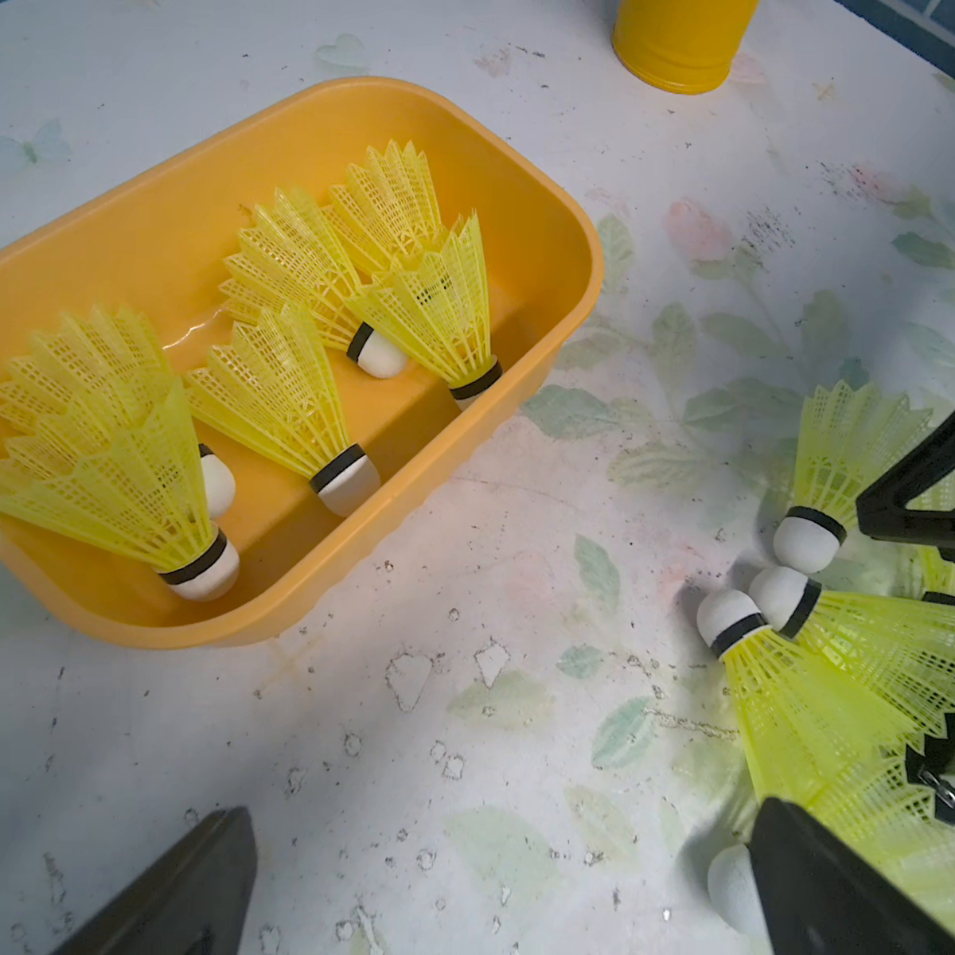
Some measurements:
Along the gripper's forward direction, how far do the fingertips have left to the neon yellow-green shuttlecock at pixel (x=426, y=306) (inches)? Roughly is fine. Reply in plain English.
In the pointing direction, the distance still to close between the jaws and the neon yellow-green shuttlecock at pixel (x=426, y=306) is 7 inches.

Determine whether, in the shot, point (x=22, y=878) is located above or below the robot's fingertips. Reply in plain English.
Point (x=22, y=878) appears below the robot's fingertips in the shot.

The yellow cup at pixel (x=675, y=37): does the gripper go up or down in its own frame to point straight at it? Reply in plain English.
To aim directly at the yellow cup at pixel (x=675, y=37), the end effector must shift, in its own frame, up.

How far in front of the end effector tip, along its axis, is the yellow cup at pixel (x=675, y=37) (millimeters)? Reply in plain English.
Only counting the approach direction, the yellow cup at pixel (x=675, y=37) is forward of the fingertip plane by 389 millimeters.

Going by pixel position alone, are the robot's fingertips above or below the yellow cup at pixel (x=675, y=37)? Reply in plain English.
The robot's fingertips appear below the yellow cup at pixel (x=675, y=37) in the image.

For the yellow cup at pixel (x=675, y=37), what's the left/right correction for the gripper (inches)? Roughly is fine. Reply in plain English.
Compared with the fingertips, the yellow cup at pixel (x=675, y=37) sits off to the side by 5 inches to the right.

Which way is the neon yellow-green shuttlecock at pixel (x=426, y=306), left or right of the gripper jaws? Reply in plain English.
Relative to the gripper, the neon yellow-green shuttlecock at pixel (x=426, y=306) is on the left.

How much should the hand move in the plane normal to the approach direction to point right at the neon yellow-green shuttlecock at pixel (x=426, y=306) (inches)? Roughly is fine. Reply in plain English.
To line the gripper up with the neon yellow-green shuttlecock at pixel (x=426, y=306) in its own frame, it should move 1 inch to the left and 2 inches up.

